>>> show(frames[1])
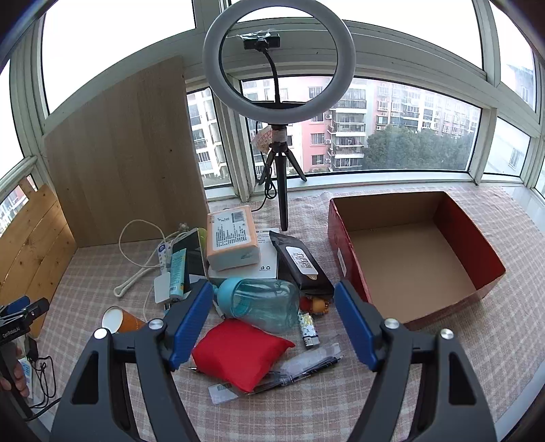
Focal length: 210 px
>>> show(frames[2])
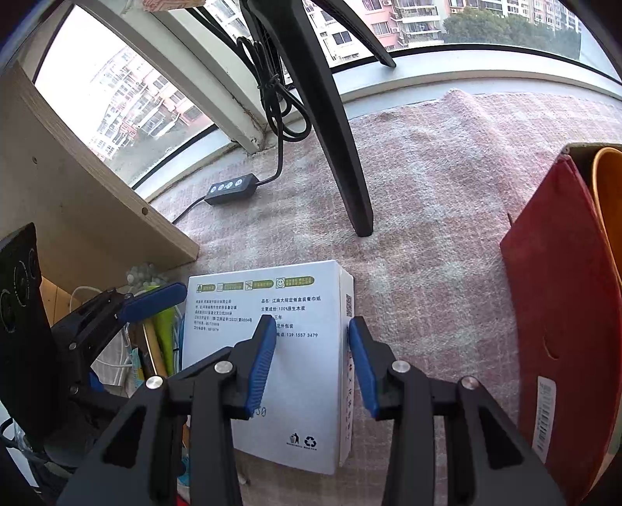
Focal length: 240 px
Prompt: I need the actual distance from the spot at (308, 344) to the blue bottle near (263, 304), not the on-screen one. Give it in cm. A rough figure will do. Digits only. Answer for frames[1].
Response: 9

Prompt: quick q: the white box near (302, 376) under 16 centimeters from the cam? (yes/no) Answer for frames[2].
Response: yes

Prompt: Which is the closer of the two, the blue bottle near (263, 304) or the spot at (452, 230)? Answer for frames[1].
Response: blue bottle near (263, 304)

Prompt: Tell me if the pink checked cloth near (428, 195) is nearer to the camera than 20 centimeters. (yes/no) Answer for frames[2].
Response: yes

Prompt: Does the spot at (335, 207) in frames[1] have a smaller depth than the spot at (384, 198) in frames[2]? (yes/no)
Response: no

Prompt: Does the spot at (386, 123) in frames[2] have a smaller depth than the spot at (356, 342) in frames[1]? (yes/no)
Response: no

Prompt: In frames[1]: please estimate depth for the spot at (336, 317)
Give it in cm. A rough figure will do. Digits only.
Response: 29

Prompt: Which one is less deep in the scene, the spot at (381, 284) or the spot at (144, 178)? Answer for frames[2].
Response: spot at (381, 284)

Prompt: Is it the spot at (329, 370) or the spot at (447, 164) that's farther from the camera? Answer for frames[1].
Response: spot at (447, 164)

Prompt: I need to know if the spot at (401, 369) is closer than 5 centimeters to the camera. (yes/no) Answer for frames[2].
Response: no

